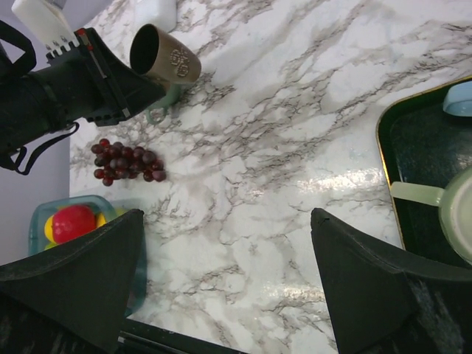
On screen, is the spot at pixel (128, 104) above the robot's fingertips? yes
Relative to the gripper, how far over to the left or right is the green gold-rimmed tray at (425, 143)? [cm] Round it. right: 19cm
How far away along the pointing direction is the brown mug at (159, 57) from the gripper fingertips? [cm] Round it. 26cm
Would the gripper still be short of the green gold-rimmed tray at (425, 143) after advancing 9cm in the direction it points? yes
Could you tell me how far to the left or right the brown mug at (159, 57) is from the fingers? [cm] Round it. left: 9cm
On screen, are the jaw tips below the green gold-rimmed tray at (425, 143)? yes
